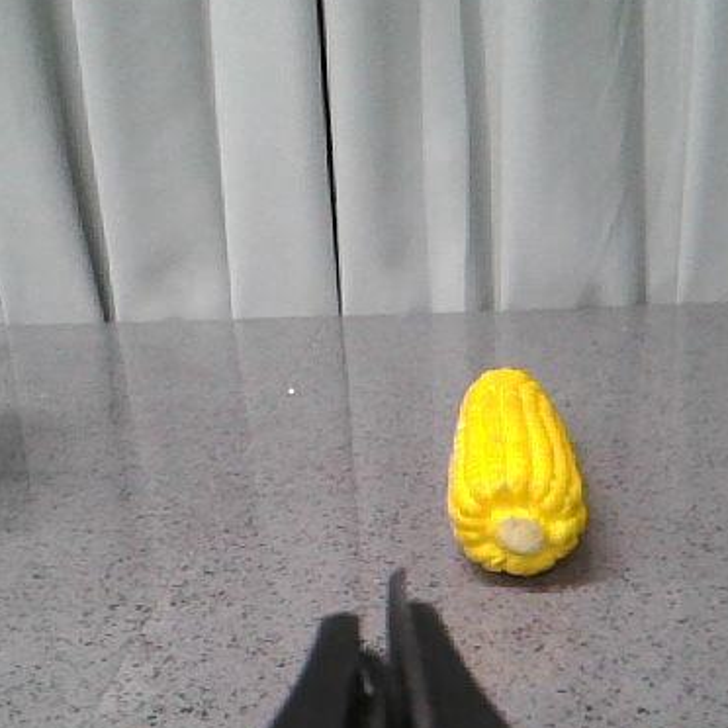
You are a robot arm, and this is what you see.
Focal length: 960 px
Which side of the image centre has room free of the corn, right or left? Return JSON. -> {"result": "left"}
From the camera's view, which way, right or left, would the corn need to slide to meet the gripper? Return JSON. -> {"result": "left"}
